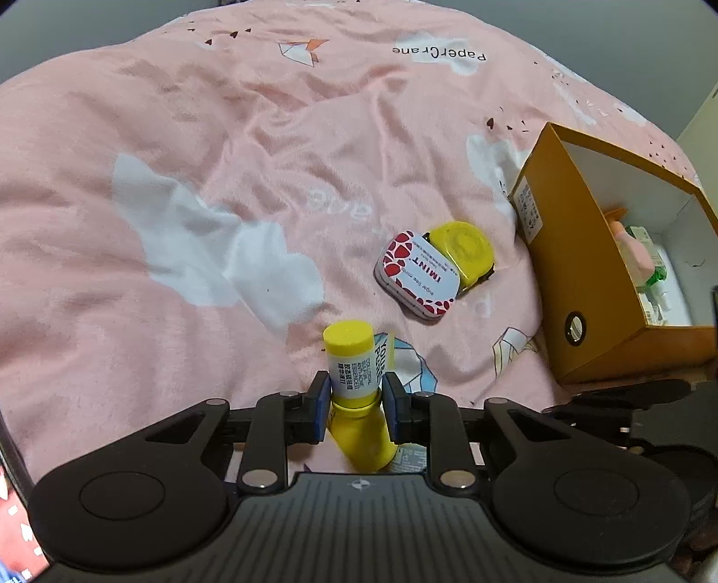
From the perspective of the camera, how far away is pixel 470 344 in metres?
0.231

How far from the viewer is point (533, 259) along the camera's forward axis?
0.959 feet

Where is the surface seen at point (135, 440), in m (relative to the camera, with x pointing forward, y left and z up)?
(0.062, 0.054, -0.035)

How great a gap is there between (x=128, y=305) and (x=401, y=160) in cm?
26.0

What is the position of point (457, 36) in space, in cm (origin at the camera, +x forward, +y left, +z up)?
(48.9, -18.7, 49.1)

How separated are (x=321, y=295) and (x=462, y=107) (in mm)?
279

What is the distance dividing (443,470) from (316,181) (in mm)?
223

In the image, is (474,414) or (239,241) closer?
(474,414)

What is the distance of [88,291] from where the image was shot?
93 mm

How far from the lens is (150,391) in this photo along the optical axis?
0.310 ft

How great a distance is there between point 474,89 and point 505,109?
0.064m

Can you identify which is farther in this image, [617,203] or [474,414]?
[617,203]

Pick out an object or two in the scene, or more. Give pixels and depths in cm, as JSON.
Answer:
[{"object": "rumpled pink quilt", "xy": [223, 157], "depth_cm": 22.6}, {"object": "yellow tube", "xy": [352, 360], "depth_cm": 13.2}, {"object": "red-and-white mint tin", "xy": [420, 279], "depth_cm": 22.4}, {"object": "yellow tape measure", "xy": [465, 252], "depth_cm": 25.6}, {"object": "open orange box", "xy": [575, 279], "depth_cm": 23.0}]

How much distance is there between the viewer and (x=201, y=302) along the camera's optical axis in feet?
0.466

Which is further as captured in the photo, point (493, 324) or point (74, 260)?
point (493, 324)

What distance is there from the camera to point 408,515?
0.050 meters

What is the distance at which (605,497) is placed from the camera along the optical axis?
4.2 cm

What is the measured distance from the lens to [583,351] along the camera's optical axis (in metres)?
0.212
